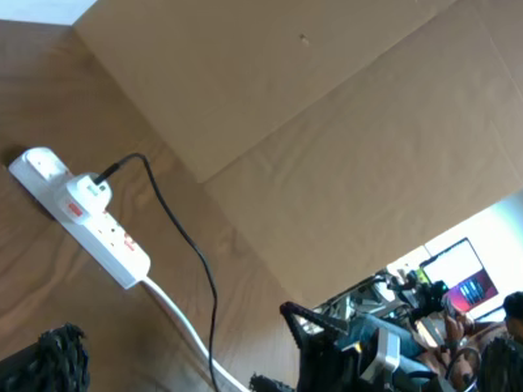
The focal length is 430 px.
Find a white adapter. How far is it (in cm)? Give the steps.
Pixel: (73, 197)
Edge pixels: (31, 149), (148, 269)
Apparent size = sqrt((148 - 31)**2 + (269 - 149)**2) = 168 px
Actual size ~ 20.2 cm
Distance from the camera = focal length * actual size / apparent size = 430 * 20.2 / 168 = 51.7 cm
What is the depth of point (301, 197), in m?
0.961
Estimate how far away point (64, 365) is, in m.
0.091
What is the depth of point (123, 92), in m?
0.890
